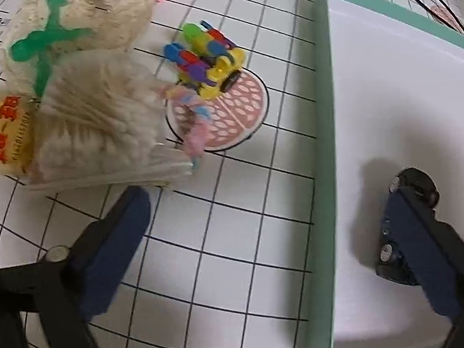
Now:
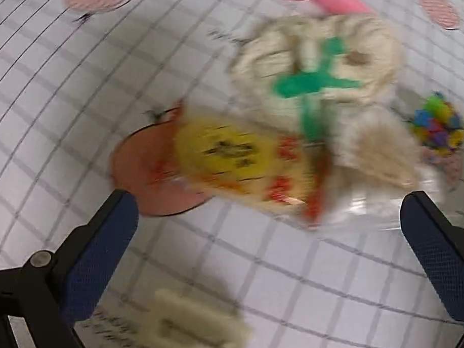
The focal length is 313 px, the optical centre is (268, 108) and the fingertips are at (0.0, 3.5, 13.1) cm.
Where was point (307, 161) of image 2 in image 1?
[22, 116]
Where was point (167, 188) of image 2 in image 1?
out of view
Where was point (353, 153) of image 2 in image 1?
[54, 98]
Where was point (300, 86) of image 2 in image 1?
[29, 45]
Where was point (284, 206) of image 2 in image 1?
[4, 164]
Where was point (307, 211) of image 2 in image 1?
[25, 167]
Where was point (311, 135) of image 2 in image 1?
[39, 92]
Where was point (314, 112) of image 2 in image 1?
[49, 69]
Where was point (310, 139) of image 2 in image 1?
[35, 96]
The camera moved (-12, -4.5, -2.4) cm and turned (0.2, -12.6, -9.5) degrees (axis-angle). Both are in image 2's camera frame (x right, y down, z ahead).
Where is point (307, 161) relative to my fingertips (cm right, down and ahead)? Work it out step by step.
Match in image 1: (22, 116)
Lens distortion: too large to triangulate
Depth ~ 17.4 cm
Right of the camera = (x - centre x) * depth / focal length = (307 - 268) * 17.4 / 313 = 2.2 cm
Down from the camera = (y - centre y) * depth / focal length = (161 - 108) * 17.4 / 313 = 2.9 cm
From the fingertips = (right, down, depth) - fingertips = (2.2, 2.9, 17.4) - (0.0, 3.5, 13.1) = (2.2, -0.6, 4.3) cm
Would closing now pinch that exact spot? no
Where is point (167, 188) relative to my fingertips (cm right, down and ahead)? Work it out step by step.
Match in image 1: out of view, so can't triangulate
Depth ~ 18.2 cm
Right of the camera ~ -6.3 cm
Down from the camera ~ 5.0 cm
From the fingertips = (right, down, depth) - fingertips = (-6.3, 5.0, 18.2) - (0.0, 3.5, 13.1) = (-6.3, 1.5, 5.1) cm
Would closing now pinch that exact spot? no
